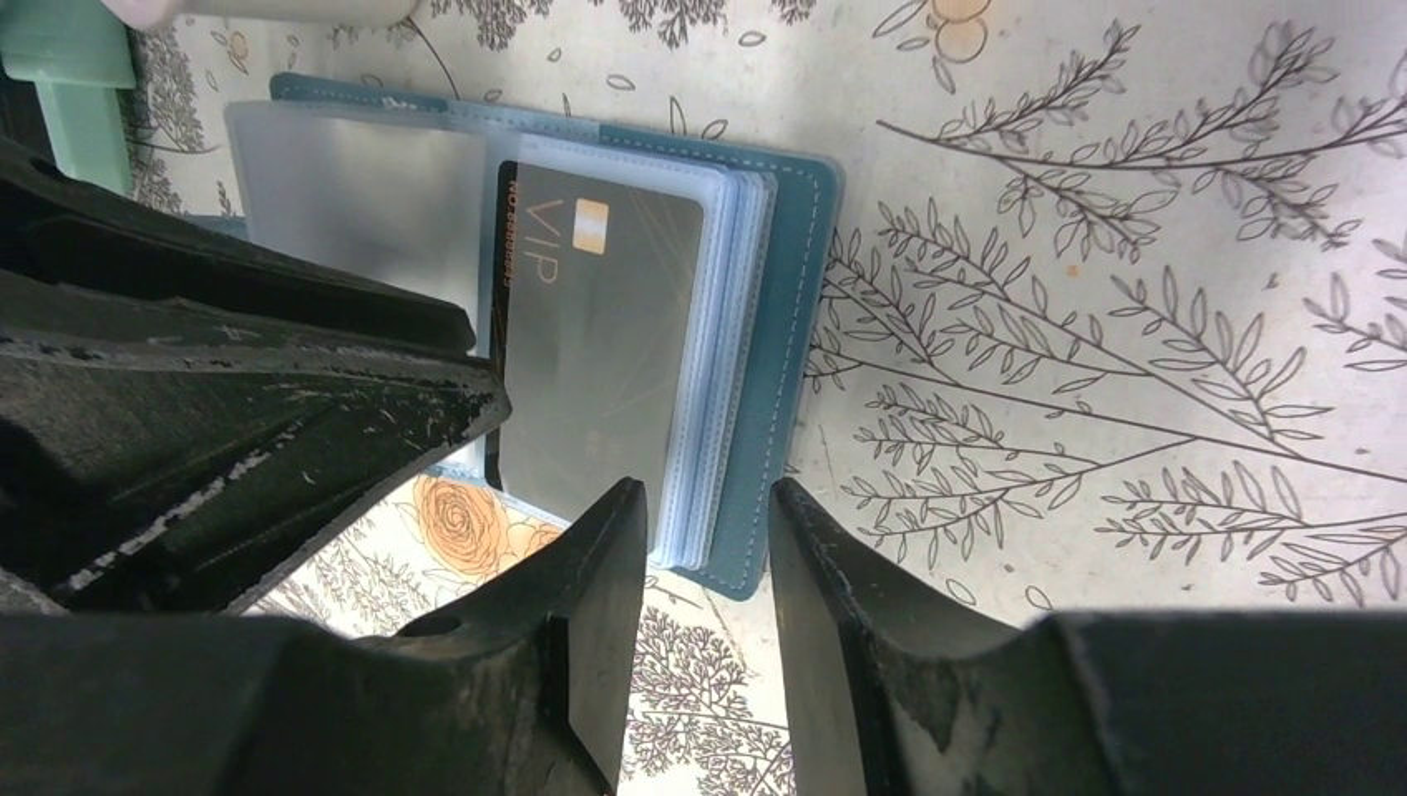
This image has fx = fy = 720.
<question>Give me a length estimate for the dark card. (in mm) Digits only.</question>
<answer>84</answer>
